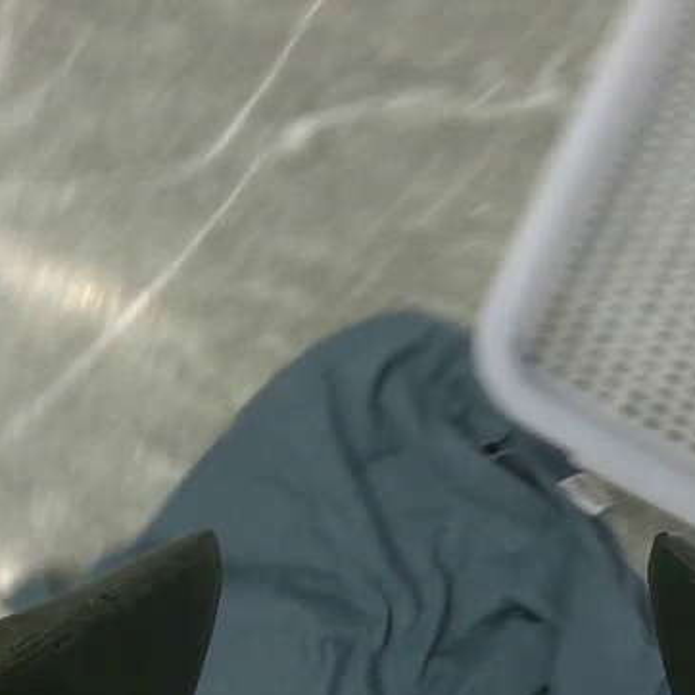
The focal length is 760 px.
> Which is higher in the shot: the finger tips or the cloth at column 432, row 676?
In the shot, the finger tips appear higher than the cloth at column 432, row 676.
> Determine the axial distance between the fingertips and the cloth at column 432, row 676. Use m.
0.080 m or so.
